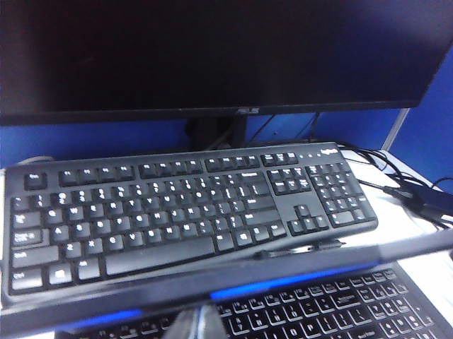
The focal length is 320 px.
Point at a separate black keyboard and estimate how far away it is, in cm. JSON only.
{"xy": [96, 220], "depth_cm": 33.3}
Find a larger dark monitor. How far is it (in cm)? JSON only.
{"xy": [85, 60], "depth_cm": 27.3}
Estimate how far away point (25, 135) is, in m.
0.427
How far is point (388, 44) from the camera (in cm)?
39.2
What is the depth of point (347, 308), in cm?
32.0
